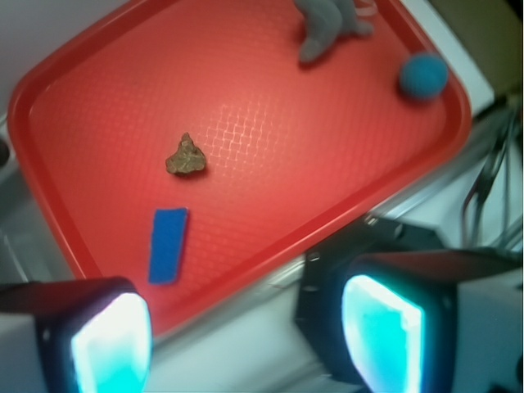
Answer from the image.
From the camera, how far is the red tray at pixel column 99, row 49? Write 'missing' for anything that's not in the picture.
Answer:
0.276 m
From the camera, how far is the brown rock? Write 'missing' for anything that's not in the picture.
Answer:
0.237 m
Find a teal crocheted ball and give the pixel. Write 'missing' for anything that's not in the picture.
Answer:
column 424, row 74
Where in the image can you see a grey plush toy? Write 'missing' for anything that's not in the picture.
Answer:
column 324, row 24
